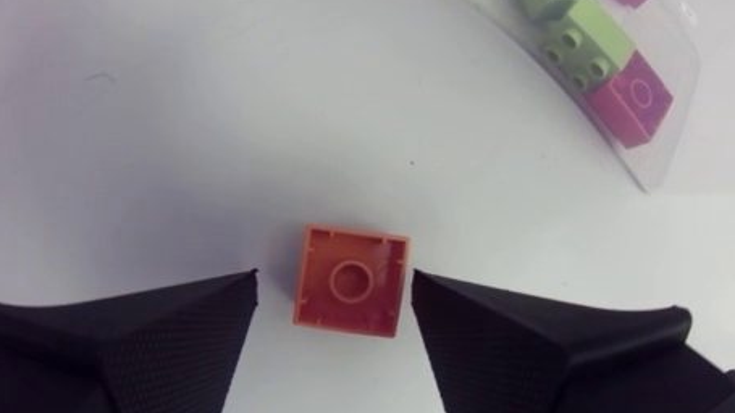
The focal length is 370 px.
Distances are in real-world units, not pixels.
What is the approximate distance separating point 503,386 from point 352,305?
0.183 ft

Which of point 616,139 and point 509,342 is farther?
point 616,139

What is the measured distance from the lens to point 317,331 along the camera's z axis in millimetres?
128

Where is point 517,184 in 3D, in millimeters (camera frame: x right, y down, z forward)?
(60, -8, 139)

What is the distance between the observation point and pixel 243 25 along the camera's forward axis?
0.139 meters

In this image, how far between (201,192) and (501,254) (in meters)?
0.118

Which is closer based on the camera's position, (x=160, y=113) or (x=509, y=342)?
(x=509, y=342)

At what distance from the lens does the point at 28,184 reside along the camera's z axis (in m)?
0.125

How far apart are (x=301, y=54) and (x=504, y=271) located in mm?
119

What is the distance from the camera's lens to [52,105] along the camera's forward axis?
0.425 ft

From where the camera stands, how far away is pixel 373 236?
110mm

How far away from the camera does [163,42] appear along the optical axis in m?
0.136

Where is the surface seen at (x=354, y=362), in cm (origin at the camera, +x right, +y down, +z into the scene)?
(-0.4, 5.8, 12.8)

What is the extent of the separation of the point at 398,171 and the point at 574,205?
0.078 m

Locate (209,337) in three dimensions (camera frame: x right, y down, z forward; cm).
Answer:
(-3.7, 3.2, 7.7)

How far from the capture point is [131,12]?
137mm

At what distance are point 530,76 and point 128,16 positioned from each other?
0.641 ft

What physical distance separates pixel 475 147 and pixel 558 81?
56 millimetres

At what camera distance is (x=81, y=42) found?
134mm

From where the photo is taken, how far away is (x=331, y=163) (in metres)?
0.135
